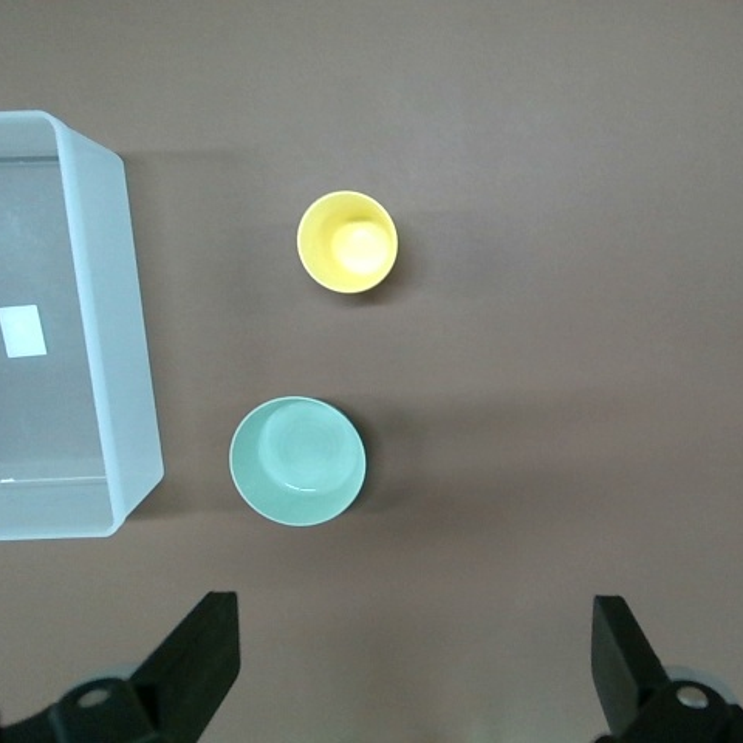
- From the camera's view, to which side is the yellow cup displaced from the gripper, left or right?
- Left.
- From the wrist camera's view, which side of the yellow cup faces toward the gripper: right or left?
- Right.
